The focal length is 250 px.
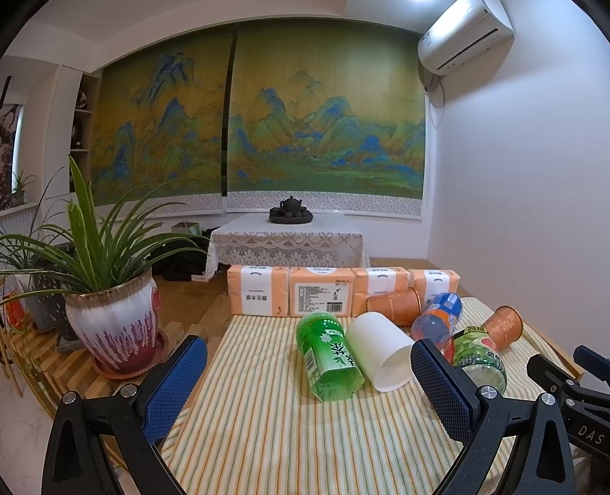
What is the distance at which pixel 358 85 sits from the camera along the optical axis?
4.950 feet

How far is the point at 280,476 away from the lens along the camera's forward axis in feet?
0.497

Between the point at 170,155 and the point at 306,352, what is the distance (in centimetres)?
191.1

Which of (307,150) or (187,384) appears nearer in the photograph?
(187,384)

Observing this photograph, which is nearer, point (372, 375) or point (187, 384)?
point (187, 384)

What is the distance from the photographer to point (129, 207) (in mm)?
1725

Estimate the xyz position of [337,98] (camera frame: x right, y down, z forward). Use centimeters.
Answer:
(22.3, -107.6, 154.5)

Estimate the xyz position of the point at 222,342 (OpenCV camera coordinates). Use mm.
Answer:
(-131, 148, 357)

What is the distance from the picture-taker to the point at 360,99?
1540 mm

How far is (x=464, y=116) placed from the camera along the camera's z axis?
1.176 m

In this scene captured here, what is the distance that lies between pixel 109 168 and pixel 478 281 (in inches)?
115.38

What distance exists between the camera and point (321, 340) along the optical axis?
0.282 metres

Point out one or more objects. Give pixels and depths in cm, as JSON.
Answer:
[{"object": "white cup", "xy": [379, 354], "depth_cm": 25.2}, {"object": "green tea bottle", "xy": [329, 356], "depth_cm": 25.3}, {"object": "potted plant", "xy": [111, 312], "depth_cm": 22.6}]

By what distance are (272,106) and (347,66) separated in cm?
64.5

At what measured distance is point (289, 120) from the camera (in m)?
1.598

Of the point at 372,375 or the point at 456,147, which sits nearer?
the point at 372,375

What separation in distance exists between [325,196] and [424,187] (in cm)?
76.8

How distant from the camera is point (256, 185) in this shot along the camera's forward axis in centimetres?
173.4
